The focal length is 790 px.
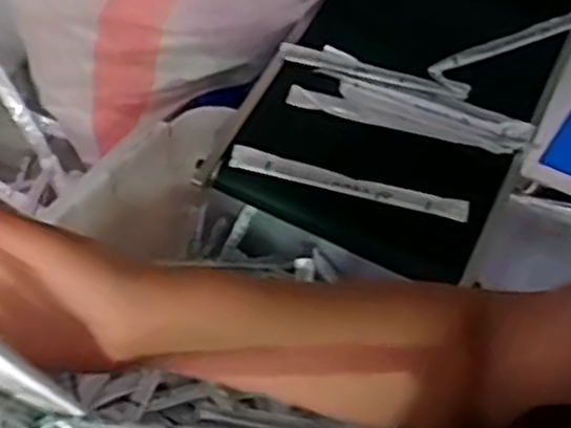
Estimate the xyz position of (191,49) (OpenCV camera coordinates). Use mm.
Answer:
(-132, -231, 1104)

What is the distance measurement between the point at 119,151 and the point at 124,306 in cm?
64.2

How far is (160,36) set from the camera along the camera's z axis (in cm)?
107.8

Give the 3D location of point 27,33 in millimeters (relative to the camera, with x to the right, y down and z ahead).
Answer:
(-406, -285, 1233)

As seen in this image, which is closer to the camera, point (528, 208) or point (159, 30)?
point (159, 30)

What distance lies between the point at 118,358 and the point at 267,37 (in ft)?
2.59

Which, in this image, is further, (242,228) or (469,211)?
(242,228)

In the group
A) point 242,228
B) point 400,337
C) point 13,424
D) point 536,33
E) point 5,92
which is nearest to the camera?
point 13,424

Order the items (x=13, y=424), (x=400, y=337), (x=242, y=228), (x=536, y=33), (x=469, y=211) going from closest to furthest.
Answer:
1. (x=13, y=424)
2. (x=400, y=337)
3. (x=469, y=211)
4. (x=536, y=33)
5. (x=242, y=228)

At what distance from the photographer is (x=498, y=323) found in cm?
40.2

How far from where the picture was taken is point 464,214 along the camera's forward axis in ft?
3.02

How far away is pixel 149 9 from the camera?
103.8 centimetres

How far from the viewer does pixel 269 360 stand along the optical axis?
1.268 feet

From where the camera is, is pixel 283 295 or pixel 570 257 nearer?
pixel 283 295

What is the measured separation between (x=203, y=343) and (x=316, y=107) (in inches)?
25.36

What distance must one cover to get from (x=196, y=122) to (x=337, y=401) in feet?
2.28

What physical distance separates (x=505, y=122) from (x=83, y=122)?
70.0cm

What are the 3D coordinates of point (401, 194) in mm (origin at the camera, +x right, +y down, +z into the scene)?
(137, -23, 935)

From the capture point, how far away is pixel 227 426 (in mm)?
341

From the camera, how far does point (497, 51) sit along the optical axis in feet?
3.47

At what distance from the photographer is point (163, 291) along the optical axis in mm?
373

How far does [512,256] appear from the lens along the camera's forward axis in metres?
1.45

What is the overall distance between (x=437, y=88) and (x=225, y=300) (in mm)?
690
